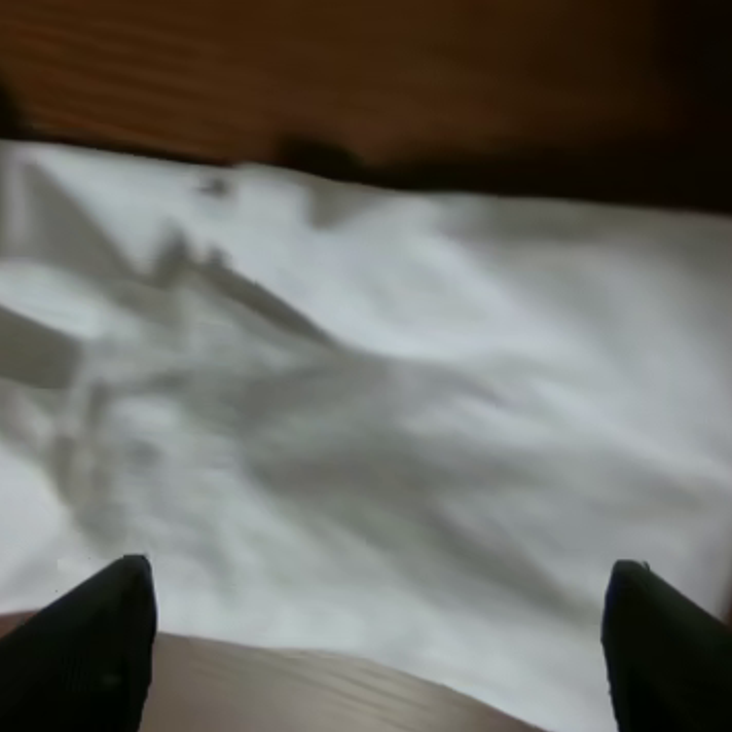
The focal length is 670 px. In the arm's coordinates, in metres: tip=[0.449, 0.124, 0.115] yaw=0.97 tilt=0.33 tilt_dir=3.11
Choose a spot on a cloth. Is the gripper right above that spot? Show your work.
Cloth: at (389, 401)
Spot straight below the gripper: (447, 433)
Gap right in the picture ≈ -0.018 m
Gap up in the picture ≈ 0.008 m
Picture right, in the arm's axes = (cos(yaw), sin(yaw)) = (cos(0.97), sin(0.97)) = (0.565, 0.825)
Picture up, in the arm's axes = (-sin(yaw), cos(yaw)) = (-0.825, 0.565)
Move = gap right * picture right + gap up * picture up = -0.018 * (0.565, 0.825) + 0.008 * (-0.825, 0.565) = (-0.017, -0.010) m
Goal = tip + move = (0.449, 0.124) + (-0.017, -0.010) = (0.432, 0.114) m
Distance to move = sqrt((-0.017)^2 + (-0.010)^2) = 0.01972 m
Lined up (within 0.02 m)? 0.01972 < 0.02, so yes
